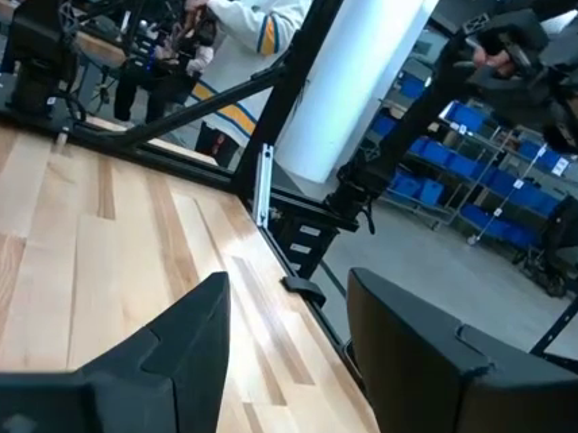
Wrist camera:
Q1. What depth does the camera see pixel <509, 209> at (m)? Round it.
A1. 5.35 m.

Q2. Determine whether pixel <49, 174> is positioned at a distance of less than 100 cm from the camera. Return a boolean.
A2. True

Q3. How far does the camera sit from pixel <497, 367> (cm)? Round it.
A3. 6 cm.

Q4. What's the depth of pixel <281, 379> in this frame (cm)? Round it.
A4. 40 cm.

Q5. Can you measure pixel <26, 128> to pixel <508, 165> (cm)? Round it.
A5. 549 cm.

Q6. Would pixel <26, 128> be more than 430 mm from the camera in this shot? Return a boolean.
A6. True

